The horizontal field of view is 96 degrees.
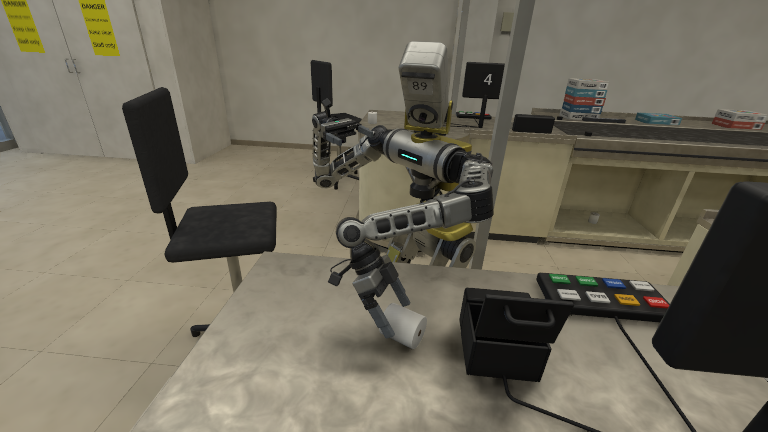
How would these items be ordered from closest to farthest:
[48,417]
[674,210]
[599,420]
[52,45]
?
[599,420] < [48,417] < [674,210] < [52,45]

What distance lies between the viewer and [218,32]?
460.4cm

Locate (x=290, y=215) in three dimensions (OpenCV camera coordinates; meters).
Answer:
(-0.876, -0.005, 3.269)

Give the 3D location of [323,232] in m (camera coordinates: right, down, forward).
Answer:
(-0.522, 0.142, 3.007)

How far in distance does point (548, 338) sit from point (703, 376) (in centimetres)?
38.3

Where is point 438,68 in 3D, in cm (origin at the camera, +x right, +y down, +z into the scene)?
(14.5, -39.2, 92.7)

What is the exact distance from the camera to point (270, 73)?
4.78m

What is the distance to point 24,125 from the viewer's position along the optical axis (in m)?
4.42

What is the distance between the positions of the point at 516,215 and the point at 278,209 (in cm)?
216.6

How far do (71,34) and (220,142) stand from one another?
6.074ft

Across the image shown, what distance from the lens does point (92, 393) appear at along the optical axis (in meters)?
1.60

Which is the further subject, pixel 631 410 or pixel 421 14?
pixel 421 14

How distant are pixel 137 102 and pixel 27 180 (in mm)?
3993

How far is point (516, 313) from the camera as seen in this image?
1.957ft

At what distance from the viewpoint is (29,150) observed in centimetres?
457.5

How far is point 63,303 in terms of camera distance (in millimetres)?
2118

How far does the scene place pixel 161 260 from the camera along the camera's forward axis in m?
2.55

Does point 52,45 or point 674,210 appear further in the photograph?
point 52,45

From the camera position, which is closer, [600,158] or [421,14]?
[600,158]

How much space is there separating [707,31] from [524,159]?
3.58 metres

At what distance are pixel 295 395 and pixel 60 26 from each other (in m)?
5.23

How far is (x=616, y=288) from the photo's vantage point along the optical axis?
91.6 cm

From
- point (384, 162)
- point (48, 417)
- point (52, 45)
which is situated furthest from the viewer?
point (52, 45)
